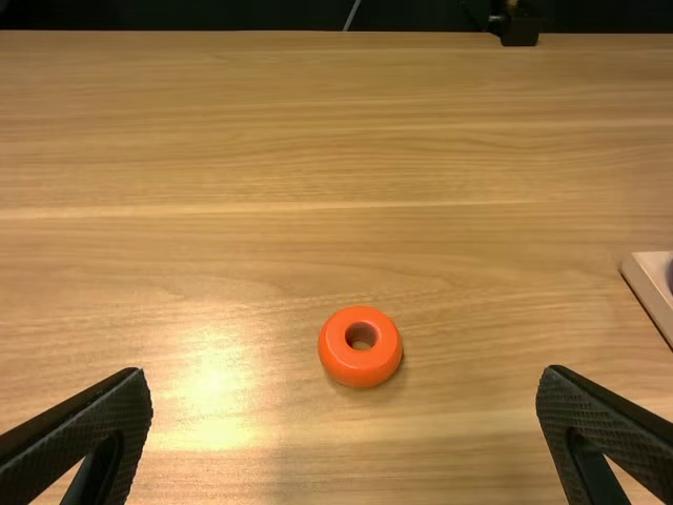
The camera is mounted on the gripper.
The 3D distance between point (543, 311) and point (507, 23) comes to 43.3 centimeters.
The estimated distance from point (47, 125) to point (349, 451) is 38.4 centimeters.
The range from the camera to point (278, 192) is 31.5 centimeters.
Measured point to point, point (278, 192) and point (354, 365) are 16.3 centimeters apart.
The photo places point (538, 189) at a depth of 32.6 centimeters.
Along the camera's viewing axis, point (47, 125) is 36.9 centimeters out.
